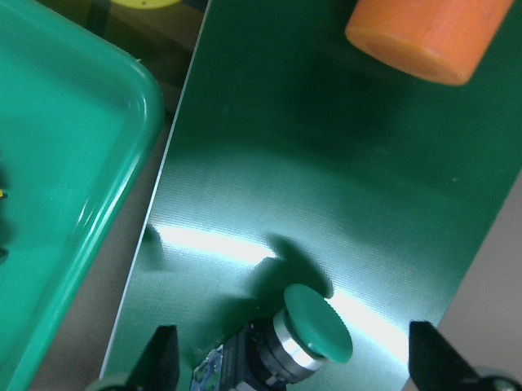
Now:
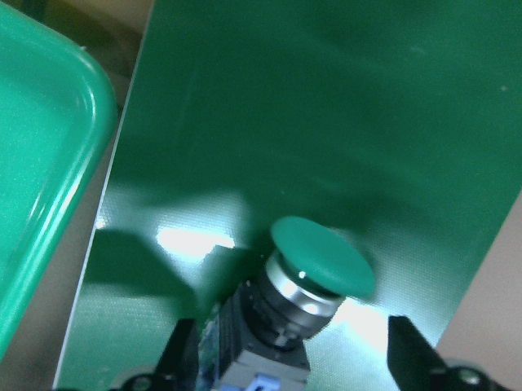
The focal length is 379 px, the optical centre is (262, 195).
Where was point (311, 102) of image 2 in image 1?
[332, 107]
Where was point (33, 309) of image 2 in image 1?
[84, 286]
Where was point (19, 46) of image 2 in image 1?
[85, 58]
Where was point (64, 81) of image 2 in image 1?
[120, 87]
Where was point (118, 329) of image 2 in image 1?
[164, 298]
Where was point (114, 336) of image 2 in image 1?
[161, 304]
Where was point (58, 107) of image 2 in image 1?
[113, 110]
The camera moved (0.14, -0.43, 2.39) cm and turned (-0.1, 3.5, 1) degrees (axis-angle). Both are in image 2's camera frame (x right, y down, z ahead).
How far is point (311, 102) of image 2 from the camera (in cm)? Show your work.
Match in image 1: (332, 107)
Lens distortion: small
With the camera's turn undone = (332, 107) rotated by (0.1, -3.5, -1) degrees = (307, 106)
Parallax in x = 307 - 311 = -4 px, too small to triangulate
Depth ≈ 13.0 cm
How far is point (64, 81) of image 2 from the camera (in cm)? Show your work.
Match in image 1: (120, 87)
Lens distortion: small
With the camera's turn undone = (120, 87) rotated by (0.1, -3.5, -1) degrees = (91, 86)
Parallax in x = 91 - 64 = 27 px
Pixels from centre = 91 - 262 = -171 px
Depth = (focal length × move right - pixels from centre × move ahead) / parallax = (379 × 0.14 - (-171) × 2.39) / 27 = (53.06 - (-408.69)) / 27 = 461.75 / 27 = 17.1 cm
